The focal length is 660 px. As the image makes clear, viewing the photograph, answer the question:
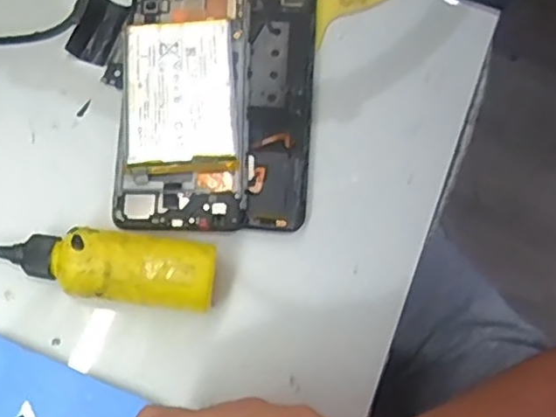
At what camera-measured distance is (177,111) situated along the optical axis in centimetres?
36.4

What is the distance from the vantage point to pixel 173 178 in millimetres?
360

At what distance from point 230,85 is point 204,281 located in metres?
0.117

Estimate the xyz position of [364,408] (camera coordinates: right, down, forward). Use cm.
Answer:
(4.3, 10.0, 34.3)

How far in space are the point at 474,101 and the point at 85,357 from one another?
26.7 cm

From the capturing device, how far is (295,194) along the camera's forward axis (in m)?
0.367

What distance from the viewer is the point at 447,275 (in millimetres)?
578

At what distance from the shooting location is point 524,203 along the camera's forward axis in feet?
4.170

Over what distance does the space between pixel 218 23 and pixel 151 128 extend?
0.254 feet

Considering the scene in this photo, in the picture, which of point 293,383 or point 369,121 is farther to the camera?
point 369,121

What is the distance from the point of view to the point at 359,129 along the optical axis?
0.386 m

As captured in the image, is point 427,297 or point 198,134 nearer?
point 198,134

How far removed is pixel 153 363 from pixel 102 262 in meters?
0.063

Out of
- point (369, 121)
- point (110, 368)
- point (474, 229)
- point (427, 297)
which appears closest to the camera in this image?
point (110, 368)

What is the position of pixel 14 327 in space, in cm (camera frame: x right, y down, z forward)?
(-13.9, 6.3, 33.4)

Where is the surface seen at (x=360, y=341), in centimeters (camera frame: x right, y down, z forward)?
(4.2, 6.9, 35.4)

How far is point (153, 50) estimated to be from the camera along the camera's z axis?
14.79 inches

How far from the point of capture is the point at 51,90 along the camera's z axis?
1.235 ft

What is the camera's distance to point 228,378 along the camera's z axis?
0.343 metres

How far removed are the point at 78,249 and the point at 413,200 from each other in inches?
7.30

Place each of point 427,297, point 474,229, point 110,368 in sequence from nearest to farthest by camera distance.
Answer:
point 110,368, point 427,297, point 474,229

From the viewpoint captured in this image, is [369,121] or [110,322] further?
[369,121]

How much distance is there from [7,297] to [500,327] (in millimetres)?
399
